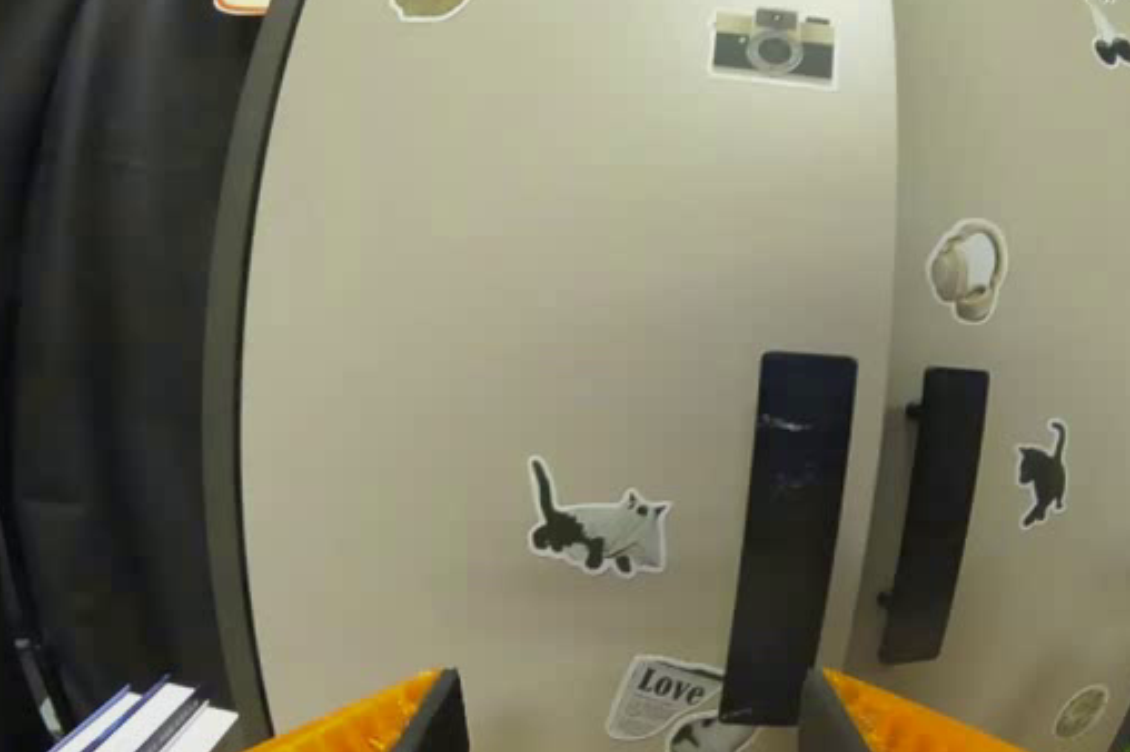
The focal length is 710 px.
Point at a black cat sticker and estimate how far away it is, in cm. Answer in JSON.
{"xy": [590, 535], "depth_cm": 20.9}
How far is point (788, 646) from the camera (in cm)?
20.4
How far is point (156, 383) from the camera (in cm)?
57.6
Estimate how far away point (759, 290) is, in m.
0.21
